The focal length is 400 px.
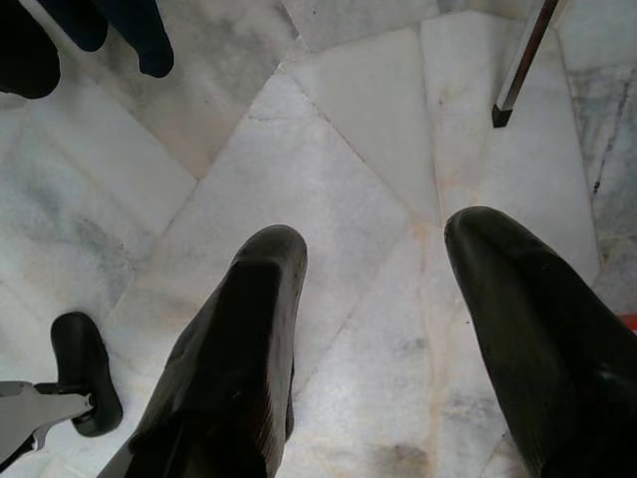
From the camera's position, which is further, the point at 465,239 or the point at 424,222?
the point at 424,222

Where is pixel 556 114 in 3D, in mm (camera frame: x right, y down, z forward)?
(383, -187, 649)

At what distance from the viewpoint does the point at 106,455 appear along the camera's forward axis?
60.6 cm

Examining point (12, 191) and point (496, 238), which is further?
point (12, 191)

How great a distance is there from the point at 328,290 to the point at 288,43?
395 millimetres

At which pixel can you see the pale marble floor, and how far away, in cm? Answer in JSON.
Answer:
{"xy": [328, 169], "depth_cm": 63.4}

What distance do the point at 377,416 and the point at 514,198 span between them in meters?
0.406

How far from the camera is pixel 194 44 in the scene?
0.633 meters

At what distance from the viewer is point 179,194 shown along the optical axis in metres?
0.624

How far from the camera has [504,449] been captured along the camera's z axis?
630mm

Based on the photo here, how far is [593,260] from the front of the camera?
64.5 centimetres

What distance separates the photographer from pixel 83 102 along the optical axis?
62.2 centimetres

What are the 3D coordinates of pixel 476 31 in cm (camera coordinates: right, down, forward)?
(25.2, -32.0, 64.8)

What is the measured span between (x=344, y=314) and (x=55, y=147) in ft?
1.691

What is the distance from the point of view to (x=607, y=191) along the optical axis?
2.132 ft

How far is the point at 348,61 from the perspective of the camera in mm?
641

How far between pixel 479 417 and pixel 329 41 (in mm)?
640
